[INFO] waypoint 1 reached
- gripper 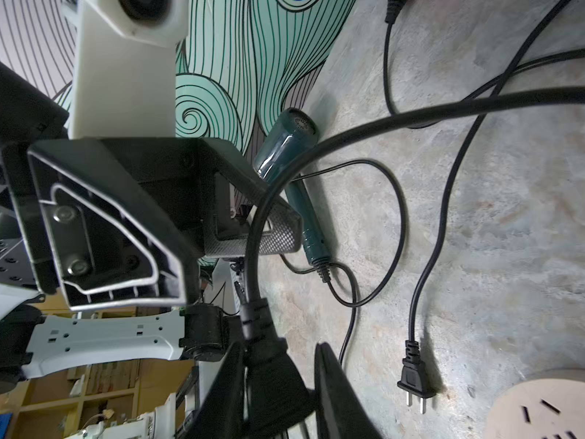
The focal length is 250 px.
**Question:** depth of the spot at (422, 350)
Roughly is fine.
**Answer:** Roughly 239 mm.

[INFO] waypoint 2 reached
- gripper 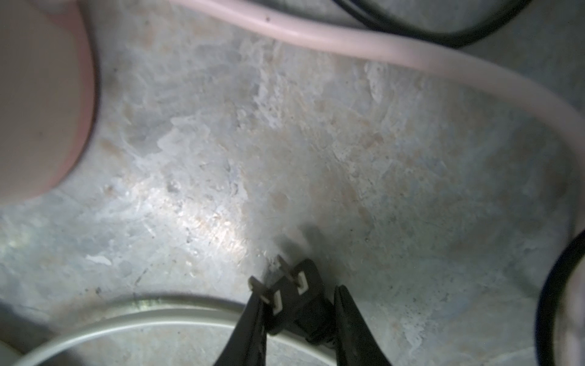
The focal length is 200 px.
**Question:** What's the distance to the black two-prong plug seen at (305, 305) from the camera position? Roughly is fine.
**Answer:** Roughly 78 mm.

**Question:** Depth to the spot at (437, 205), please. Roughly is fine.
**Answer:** Roughly 91 mm.

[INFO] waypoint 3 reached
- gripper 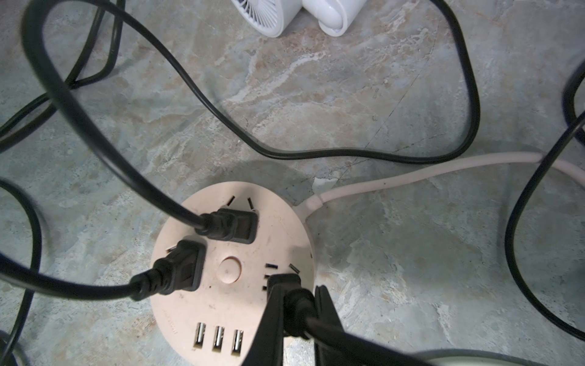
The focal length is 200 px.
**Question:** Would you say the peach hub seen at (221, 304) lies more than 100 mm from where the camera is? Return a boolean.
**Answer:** True

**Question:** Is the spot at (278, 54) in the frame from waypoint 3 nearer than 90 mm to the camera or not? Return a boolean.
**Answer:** False

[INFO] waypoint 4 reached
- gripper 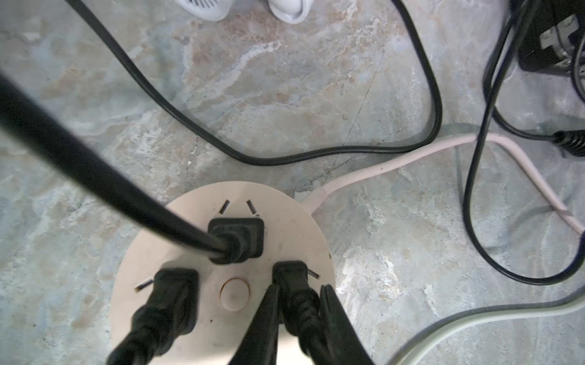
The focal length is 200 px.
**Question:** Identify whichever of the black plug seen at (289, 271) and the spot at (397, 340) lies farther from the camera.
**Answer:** The spot at (397, 340).

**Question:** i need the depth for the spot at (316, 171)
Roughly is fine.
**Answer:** Roughly 150 mm.

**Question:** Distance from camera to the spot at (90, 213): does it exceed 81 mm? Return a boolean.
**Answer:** True

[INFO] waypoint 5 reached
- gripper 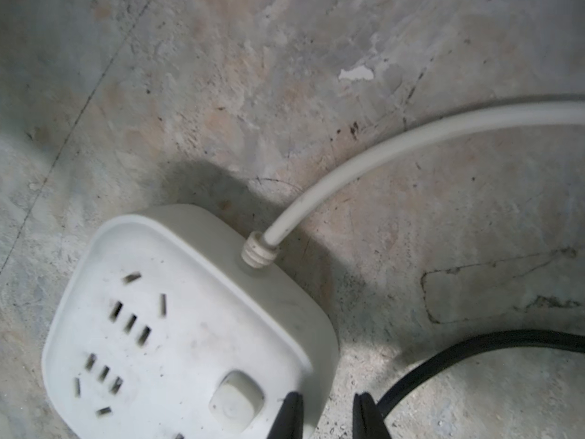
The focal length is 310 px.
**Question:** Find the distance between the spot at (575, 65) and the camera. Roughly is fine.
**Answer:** Roughly 86 mm.

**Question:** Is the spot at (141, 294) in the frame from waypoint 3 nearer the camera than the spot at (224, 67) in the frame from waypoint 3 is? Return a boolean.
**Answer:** True

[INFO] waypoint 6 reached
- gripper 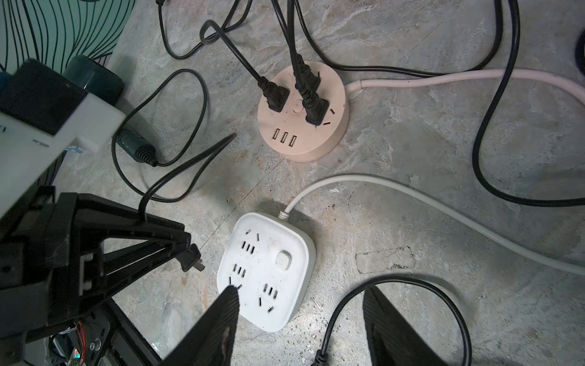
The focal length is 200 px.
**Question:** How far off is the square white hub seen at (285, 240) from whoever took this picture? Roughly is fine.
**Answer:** Roughly 216 mm.

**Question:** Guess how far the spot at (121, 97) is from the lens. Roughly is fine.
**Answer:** Roughly 419 mm.

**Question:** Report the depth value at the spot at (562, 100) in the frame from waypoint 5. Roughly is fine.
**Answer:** Roughly 88 mm.

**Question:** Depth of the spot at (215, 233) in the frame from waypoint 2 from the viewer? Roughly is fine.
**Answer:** Roughly 92 mm.

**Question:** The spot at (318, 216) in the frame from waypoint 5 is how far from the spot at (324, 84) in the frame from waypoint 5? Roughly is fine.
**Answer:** Roughly 43 mm.

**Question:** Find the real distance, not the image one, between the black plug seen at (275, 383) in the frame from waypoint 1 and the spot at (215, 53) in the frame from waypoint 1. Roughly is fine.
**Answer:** Roughly 497 mm.

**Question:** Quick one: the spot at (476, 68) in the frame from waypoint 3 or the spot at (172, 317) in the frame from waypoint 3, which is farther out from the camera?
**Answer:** The spot at (476, 68) in the frame from waypoint 3.

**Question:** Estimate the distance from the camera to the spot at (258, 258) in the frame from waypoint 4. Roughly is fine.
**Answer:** Roughly 108 mm.

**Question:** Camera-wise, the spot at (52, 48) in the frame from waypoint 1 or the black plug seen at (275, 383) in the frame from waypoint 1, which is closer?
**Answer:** The black plug seen at (275, 383) in the frame from waypoint 1.

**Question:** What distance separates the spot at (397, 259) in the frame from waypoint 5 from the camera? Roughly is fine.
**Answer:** Roughly 111 mm.

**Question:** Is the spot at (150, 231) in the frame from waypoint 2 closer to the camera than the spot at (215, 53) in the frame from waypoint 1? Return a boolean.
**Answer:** True

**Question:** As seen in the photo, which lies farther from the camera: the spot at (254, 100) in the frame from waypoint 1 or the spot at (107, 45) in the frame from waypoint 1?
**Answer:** The spot at (254, 100) in the frame from waypoint 1.

